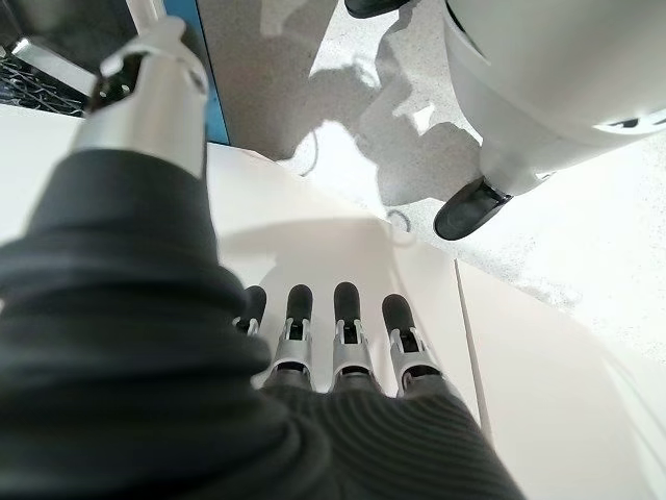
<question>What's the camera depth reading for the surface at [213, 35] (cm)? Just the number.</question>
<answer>66.2</answer>
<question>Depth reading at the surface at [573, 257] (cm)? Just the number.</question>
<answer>55.1</answer>
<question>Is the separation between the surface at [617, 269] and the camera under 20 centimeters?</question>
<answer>nope</answer>
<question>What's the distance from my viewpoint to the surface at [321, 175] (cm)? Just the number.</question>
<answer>61.6</answer>
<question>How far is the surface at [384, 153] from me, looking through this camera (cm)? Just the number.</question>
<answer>57.0</answer>
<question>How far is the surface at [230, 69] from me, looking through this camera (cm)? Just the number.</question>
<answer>65.9</answer>
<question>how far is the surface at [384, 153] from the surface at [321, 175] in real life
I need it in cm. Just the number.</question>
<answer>12.1</answer>
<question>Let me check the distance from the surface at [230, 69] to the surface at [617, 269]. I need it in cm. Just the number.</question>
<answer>75.6</answer>
